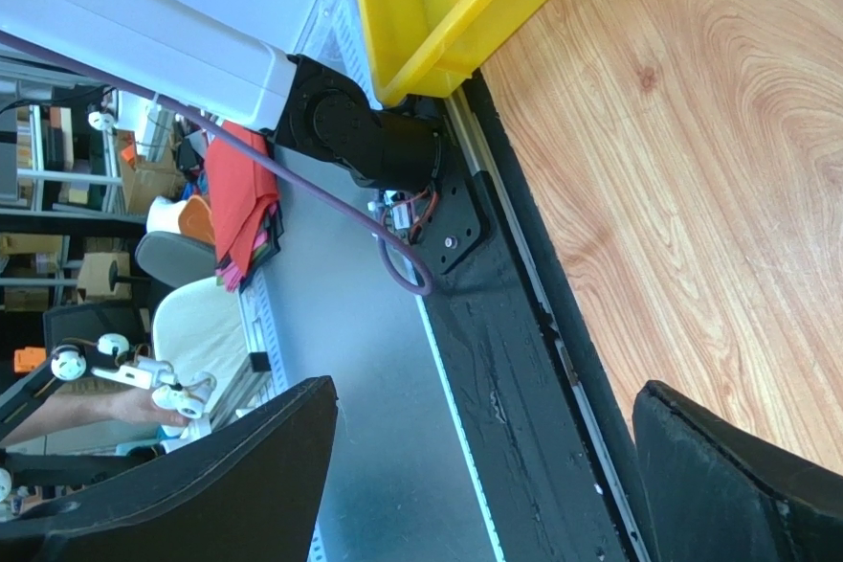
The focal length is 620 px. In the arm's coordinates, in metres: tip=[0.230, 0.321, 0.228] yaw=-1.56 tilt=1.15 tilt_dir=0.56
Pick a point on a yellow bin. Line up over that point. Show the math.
Yellow bin: pixel (433, 51)
Spot straight below the gripper: (834, 356)
Offset right in the picture ≈ -0.237 m
Offset up in the picture ≈ 0.211 m
Picture right, in the arm's axes = (cos(yaw), sin(yaw)) = (cos(-1.56), sin(-1.56)) = (0.011, -1.000)
Picture up, in the arm's axes = (-sin(yaw), cos(yaw)) = (1.000, 0.011)
Move = offset right * picture right + offset up * picture up = -0.237 * (0.011, -1.000) + 0.211 * (1.000, 0.011) = (0.208, 0.239) m
Target = tip + move = (0.230, 0.321) + (0.208, 0.239) = (0.438, 0.560) m
Distance to move = sqrt(0.208^2 + 0.239^2) = 0.317 m
Already lined up (within 0.02 m)? 0.317 >= 0.02, so no
